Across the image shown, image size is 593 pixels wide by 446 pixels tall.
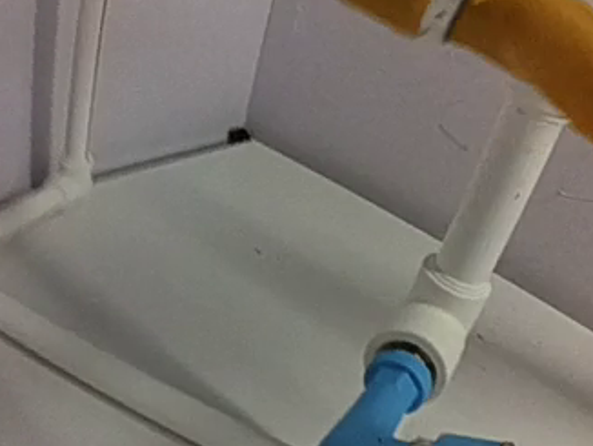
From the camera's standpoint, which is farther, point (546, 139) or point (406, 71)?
point (406, 71)

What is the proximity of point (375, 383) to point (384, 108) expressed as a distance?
21.70 inches

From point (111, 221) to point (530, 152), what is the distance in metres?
0.455

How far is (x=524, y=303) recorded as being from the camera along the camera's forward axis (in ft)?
2.075

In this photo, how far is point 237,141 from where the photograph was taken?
34.51 inches

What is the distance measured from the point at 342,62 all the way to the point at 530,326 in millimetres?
393

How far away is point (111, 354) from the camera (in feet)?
1.429

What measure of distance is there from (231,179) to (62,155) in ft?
0.665

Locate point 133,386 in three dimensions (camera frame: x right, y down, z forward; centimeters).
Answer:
(-10.7, 10.6, 38.6)

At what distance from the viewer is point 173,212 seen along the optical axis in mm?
634

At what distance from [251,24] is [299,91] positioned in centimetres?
11.1

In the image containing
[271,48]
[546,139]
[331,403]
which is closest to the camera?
[546,139]

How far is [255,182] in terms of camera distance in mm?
733

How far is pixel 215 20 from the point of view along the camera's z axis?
29.21 inches

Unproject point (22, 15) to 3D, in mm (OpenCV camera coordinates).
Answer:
(-262, -203, 537)

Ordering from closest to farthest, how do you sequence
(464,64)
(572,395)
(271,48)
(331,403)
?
1. (331,403)
2. (572,395)
3. (464,64)
4. (271,48)

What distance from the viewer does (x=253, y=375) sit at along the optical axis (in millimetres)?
449

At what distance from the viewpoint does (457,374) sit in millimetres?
503

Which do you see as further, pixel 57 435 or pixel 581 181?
pixel 581 181

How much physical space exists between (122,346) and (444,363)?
278mm

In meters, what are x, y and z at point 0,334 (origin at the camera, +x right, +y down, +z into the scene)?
(-0.223, 0.081, 0.425)

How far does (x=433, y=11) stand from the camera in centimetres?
13.1

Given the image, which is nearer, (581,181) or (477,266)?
(477,266)
